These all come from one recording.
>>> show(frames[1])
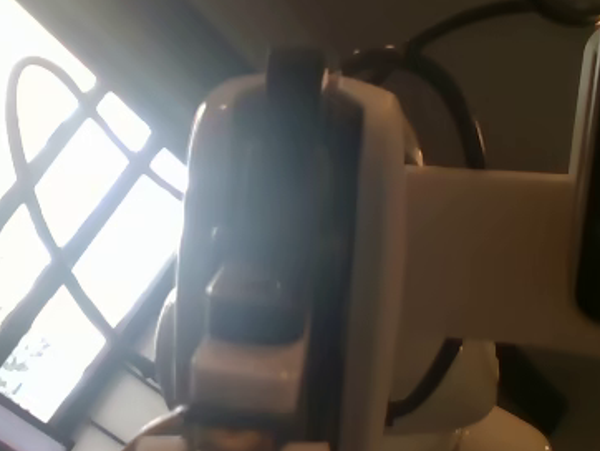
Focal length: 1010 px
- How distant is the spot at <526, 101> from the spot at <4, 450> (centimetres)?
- 139 centimeters.
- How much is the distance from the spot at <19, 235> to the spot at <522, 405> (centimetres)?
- 164 centimeters.
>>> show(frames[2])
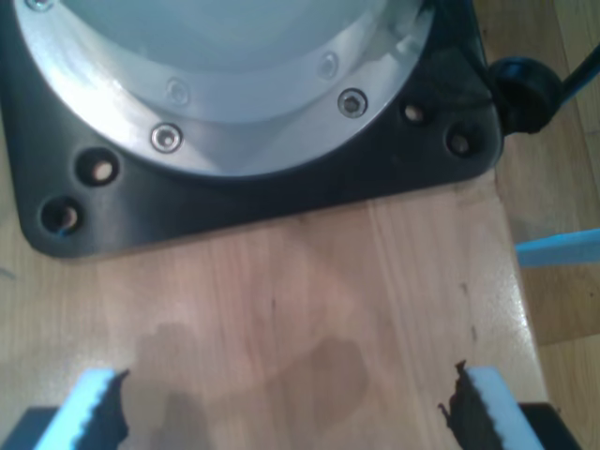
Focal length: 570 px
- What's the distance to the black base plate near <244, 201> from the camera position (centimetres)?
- 16 centimeters.
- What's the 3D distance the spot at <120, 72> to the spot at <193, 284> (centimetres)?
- 7 centimeters.
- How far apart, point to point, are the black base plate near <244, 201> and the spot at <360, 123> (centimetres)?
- 4 centimeters.
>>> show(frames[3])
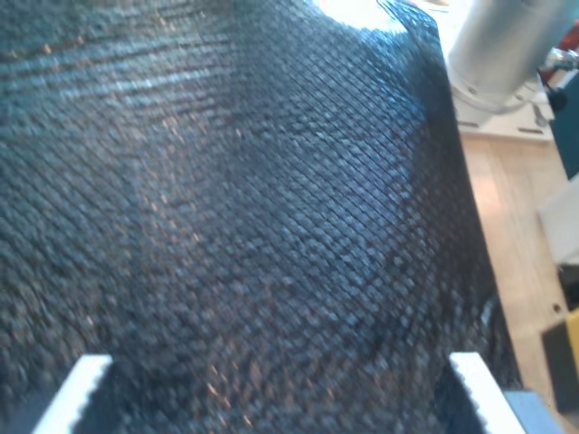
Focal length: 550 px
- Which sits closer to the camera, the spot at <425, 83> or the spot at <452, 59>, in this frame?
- The spot at <425, 83>.
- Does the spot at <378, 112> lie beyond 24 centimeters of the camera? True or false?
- True.
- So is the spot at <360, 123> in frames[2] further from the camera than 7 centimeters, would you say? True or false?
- True.
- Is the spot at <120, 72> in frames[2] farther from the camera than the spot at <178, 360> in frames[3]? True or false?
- False.
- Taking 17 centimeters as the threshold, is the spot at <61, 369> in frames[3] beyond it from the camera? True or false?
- True.
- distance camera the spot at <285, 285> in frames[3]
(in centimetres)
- 35 centimeters.
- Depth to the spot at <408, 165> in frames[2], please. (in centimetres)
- 17 centimeters.
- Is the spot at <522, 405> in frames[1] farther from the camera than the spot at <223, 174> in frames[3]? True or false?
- True.
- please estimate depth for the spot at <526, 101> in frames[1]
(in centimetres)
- 221 centimeters.
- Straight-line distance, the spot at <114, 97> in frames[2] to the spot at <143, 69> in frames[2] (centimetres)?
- 5 centimeters.
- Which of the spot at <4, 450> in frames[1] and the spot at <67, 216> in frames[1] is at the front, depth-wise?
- The spot at <4, 450> in frames[1].
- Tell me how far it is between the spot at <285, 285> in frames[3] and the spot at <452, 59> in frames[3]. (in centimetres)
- 37 centimeters.
